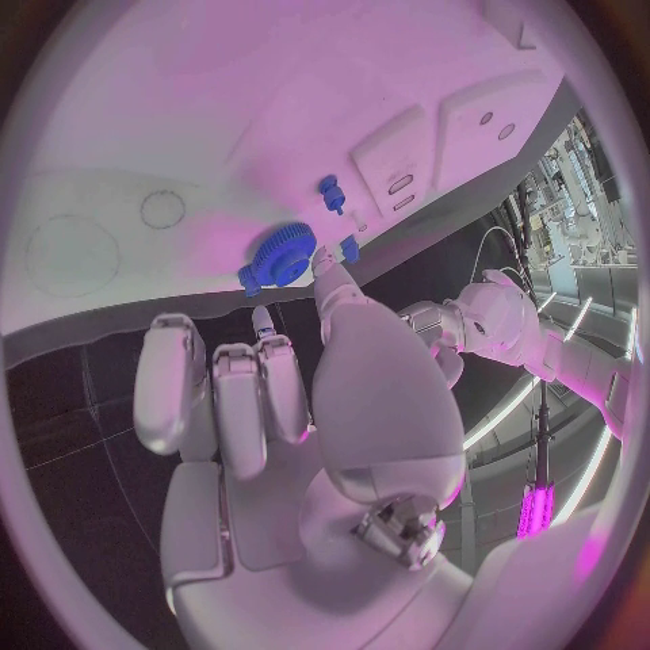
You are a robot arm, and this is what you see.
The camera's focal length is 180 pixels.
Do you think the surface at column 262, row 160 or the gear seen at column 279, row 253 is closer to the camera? Going with the surface at column 262, row 160.
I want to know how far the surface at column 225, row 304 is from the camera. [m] The surface at column 225, row 304 sits about 0.224 m away.
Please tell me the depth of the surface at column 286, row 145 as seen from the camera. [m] About 0.073 m from the camera.
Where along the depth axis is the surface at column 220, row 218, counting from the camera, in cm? Depth: 9.5 cm.
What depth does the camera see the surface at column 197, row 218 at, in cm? I'd estimate 8.4 cm.
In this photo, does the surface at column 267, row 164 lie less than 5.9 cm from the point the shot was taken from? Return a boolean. false
